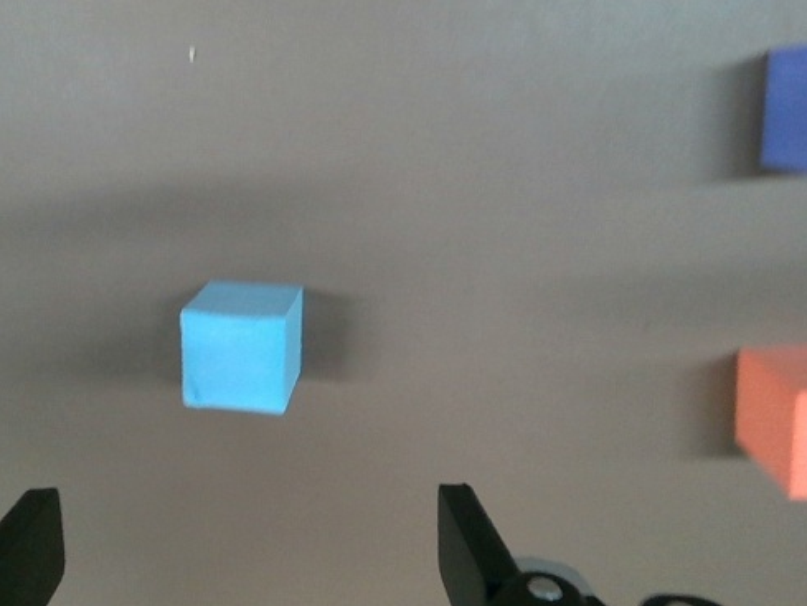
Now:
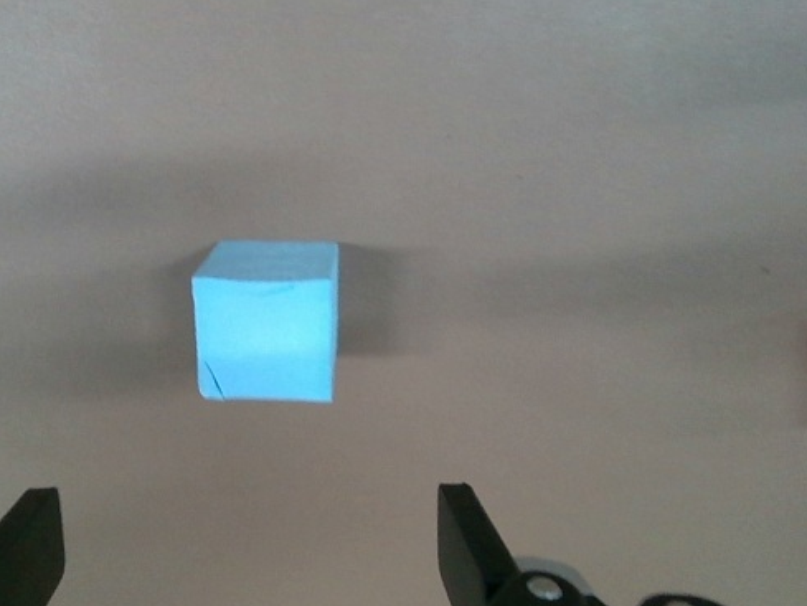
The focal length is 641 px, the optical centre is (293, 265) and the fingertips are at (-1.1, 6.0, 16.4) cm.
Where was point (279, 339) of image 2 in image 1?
[247, 363]
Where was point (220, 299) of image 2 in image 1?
[201, 329]
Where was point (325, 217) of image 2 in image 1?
[295, 266]
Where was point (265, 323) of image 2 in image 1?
[235, 349]
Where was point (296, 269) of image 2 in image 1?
[263, 308]
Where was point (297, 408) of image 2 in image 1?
[269, 420]
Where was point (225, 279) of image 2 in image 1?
[206, 314]
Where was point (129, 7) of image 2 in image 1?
[146, 100]
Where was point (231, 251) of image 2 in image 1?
[216, 290]
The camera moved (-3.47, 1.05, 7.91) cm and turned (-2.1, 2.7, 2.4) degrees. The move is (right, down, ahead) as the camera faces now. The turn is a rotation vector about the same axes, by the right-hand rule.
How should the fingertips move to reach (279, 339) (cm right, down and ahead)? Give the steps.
In image 1: (247, 363)
Lens distortion: small
Without the rotation = (247, 363) rotated by (2.1, -2.7, -2.4) degrees = (220, 342)
Shift in x = 220 - 279 = -59 px
Pixels from centre = 220 - 293 = -73 px
Depth = (focal length × move right - pixels from centre × move ahead) / shift = (641 × (-3.47) - (-73) × 7.91) / (-59) = (-2224.27 - (-577.43)) / (-59) = -1646.84 / (-59) = 27.9 cm
Right of the camera = (x - centre x) × depth / focal length = (279 - 293) × 27.9 / 641 = -0.6 cm
Down from the camera = (y - centre y) × depth / focal length = (339 - 265) × 27.9 / 641 = 3.2 cm
Offset = (right, down, depth) - fingertips = (-0.6, 3.2, 27.9) - (-1.1, 6.0, 16.4) = (0.5, -2.8, 11.5) cm
Between the fingers? no
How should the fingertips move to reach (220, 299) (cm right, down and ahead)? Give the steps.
In image 1: (201, 329)
Lens distortion: small
Without the rotation = (201, 329) rotated by (2.1, -2.7, -2.4) degrees = (173, 310)
Shift in x = 173 - 220 = -47 px
Pixels from centre = 173 - 293 = -120 px
Depth = (focal length × move right - pixels from centre × move ahead) / shift = (641 × (-3.47) - (-120) × 7.91) / (-47) = (-2224.27 - (-949.2)) / (-47) = -1275.07 / (-47) = 27.1 cm
Right of the camera = (x - centre x) × depth / focal length = (220 - 293) × 27.1 / 641 = -3.1 cm
Down from the camera = (y - centre y) × depth / focal length = (299 - 265) × 27.1 / 641 = 1.4 cm
Offset = (right, down, depth) - fingertips = (-3.1, 1.4, 27.1) - (-1.1, 6.0, 16.4) = (-2.0, -4.6, 10.7) cm
Between the fingers? no
